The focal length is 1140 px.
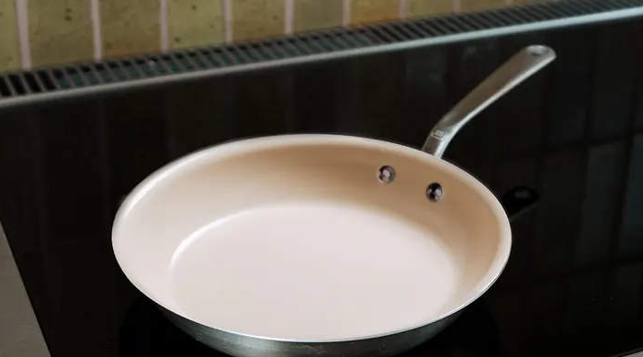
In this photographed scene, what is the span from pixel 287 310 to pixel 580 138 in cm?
31

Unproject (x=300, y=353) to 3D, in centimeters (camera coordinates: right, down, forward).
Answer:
(-1, 9, 58)

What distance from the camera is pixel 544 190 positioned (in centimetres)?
79

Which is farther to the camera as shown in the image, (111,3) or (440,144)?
(111,3)

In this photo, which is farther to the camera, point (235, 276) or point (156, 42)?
point (156, 42)

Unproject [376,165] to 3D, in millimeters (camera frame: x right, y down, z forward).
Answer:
(37, -9, 760)

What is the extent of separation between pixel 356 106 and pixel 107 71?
0.21m

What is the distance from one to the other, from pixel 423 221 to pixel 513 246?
0.20 ft

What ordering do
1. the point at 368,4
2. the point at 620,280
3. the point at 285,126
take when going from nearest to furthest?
the point at 620,280, the point at 285,126, the point at 368,4

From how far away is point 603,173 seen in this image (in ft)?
2.65

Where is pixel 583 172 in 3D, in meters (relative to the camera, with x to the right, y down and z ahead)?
(0.19, 0.00, 0.81)

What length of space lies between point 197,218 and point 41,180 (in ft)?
0.42

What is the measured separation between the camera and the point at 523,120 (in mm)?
881

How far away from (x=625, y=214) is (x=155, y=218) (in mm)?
310

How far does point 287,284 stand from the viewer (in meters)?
0.68

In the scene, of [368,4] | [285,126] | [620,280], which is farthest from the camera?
[368,4]

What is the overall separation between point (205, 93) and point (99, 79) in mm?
87

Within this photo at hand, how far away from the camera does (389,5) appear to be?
105 centimetres

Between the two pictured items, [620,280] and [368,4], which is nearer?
[620,280]

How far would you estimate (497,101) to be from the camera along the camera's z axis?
91 cm

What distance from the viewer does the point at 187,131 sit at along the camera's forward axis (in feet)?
2.83

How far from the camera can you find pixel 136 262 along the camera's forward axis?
67cm

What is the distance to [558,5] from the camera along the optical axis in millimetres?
1092
